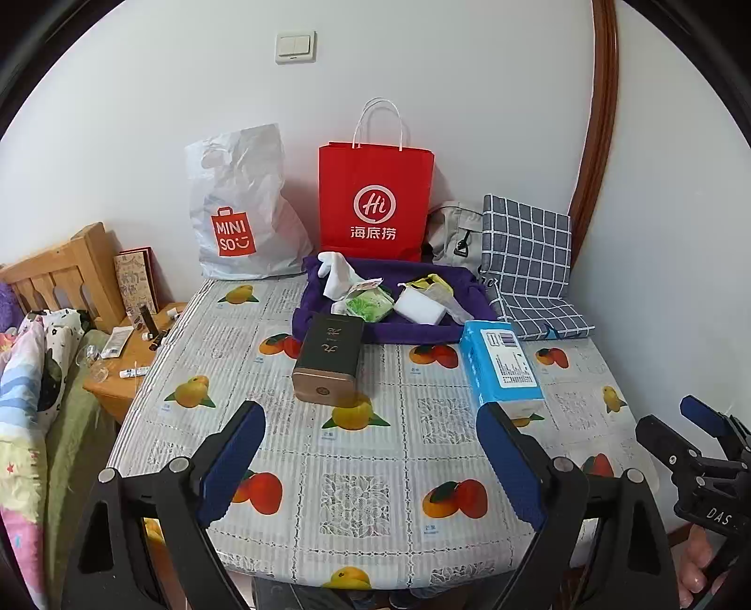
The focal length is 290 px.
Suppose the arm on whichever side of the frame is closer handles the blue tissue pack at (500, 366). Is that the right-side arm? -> Yes
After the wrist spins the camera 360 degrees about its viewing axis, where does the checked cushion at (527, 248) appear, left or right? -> Right
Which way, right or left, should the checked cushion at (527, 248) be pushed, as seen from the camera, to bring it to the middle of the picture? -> Left
